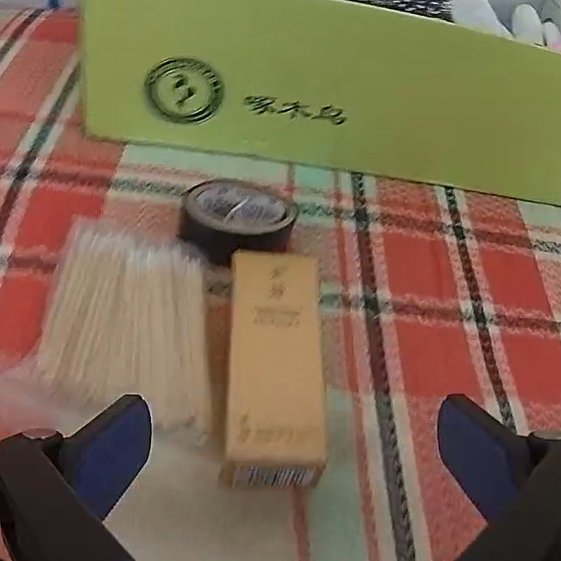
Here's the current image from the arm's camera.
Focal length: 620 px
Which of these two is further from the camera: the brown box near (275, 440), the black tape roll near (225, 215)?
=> The black tape roll.
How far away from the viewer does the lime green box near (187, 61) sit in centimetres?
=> 25.2 centimetres.
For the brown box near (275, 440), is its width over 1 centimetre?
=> Yes.
